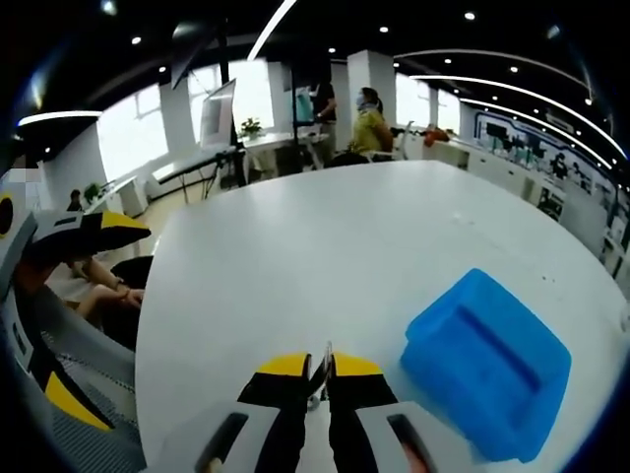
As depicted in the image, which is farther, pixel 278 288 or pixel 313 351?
pixel 278 288

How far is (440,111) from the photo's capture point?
4294mm

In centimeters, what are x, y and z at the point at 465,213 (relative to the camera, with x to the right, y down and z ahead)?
(34.1, -8.9, 38.8)

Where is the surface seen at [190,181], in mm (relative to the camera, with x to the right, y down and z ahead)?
(-2579, -1425, 3489)

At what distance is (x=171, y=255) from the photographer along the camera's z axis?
31.3 cm

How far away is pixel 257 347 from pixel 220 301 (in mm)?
84

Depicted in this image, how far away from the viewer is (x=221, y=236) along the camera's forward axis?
0.353m

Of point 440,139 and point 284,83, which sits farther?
point 440,139

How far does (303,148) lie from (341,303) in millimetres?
2163

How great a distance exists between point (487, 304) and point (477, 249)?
0.165 meters

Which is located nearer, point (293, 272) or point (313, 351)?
point (313, 351)

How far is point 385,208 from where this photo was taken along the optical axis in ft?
1.328

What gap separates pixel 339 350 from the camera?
0.575 feet

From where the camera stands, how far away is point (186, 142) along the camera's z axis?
302.7 cm

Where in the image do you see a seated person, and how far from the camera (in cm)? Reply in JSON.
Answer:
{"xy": [371, 127], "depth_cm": 155.1}

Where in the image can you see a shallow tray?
(487, 360)

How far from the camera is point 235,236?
34.6 centimetres

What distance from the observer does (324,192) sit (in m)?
0.488

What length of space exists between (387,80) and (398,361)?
471.4cm
